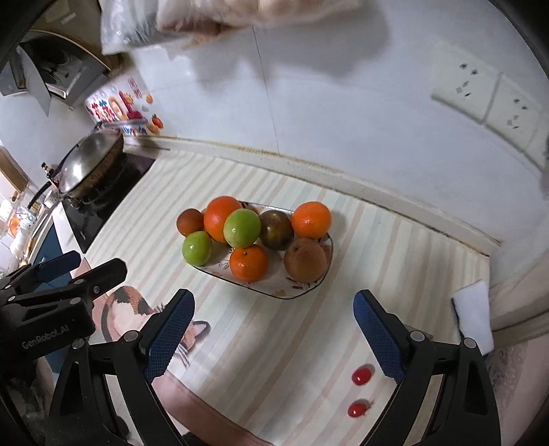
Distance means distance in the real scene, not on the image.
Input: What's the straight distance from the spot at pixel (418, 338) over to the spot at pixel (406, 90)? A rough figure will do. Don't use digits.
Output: Thirty centimetres
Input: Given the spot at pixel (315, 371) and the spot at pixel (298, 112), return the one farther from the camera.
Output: The spot at pixel (298, 112)
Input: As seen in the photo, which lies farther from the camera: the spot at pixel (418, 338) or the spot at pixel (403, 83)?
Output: The spot at pixel (403, 83)
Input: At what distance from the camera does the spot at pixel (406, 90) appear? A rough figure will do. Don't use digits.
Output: Twenty centimetres
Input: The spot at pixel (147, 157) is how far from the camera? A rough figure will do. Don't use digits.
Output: Sixty-five centimetres
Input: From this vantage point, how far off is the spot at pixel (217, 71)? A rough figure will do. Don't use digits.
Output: Thirty-two centimetres
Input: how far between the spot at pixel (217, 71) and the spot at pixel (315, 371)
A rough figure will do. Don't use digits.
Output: Fifty-six centimetres
